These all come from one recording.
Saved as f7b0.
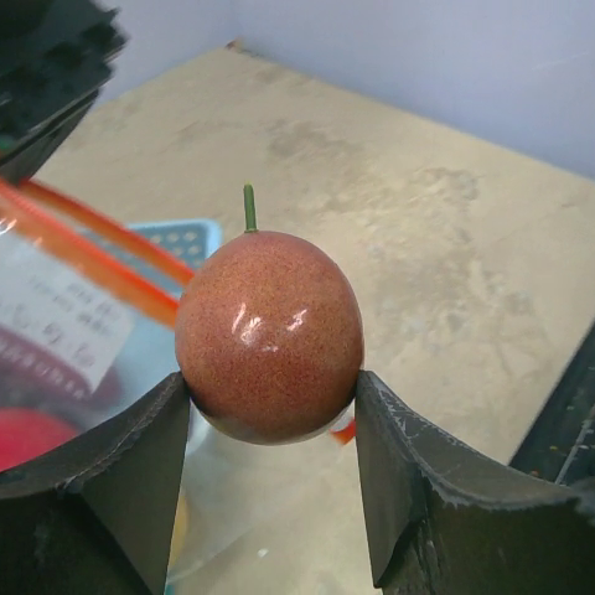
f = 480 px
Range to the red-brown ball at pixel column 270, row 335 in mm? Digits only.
123

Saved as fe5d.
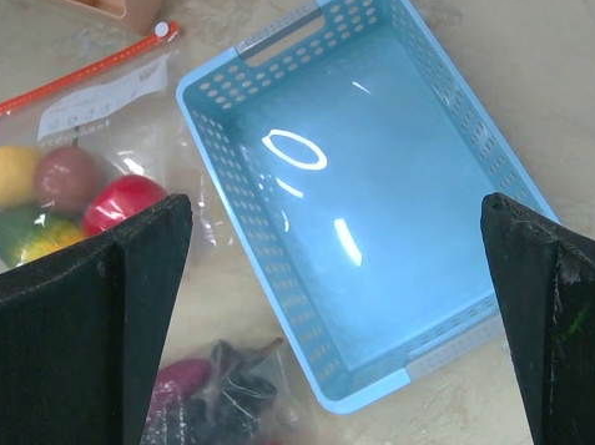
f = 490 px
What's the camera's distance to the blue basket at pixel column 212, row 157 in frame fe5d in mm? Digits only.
413

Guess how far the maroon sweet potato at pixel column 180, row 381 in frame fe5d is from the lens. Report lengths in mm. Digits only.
428

